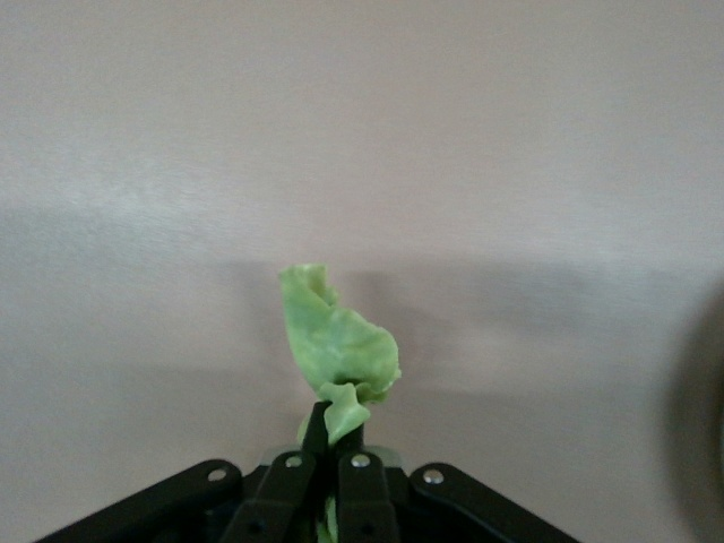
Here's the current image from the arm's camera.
Question: Tell me the distance from the viewpoint to the spot at pixel x=487, y=213. (in inches)
Answer: Approx. 8.0 inches.

Question: Report the depth value at the spot at pixel x=113, y=259. (in inches)
Answer: Approx. 7.8 inches.

Question: If you measured straight from the spot at pixel x=27, y=385 to the lettuce near x=337, y=339 with a ruler, what would you get, in inches?
Answer: Approx. 6.2 inches.

